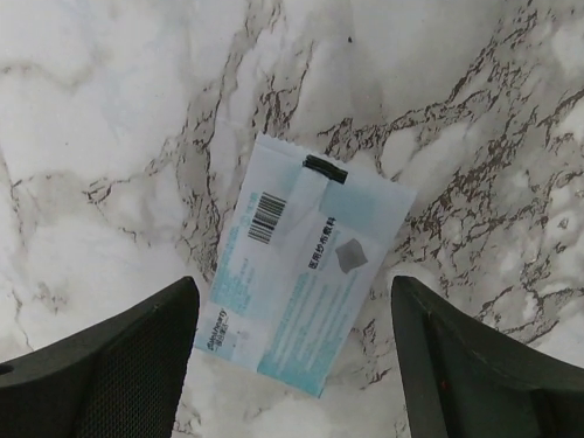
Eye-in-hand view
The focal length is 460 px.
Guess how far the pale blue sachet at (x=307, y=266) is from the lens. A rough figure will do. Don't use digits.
Seven inches
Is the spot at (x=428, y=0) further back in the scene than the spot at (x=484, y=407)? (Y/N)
Y
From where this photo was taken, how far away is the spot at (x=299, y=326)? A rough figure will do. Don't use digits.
Seven inches
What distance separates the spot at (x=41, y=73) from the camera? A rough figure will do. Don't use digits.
Seven inches
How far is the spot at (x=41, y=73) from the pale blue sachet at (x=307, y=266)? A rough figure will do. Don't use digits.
Five inches
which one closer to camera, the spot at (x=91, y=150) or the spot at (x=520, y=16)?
The spot at (x=520, y=16)
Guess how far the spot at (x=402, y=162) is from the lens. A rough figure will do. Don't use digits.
Six inches
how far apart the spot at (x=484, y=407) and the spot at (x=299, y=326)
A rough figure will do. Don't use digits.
Five inches
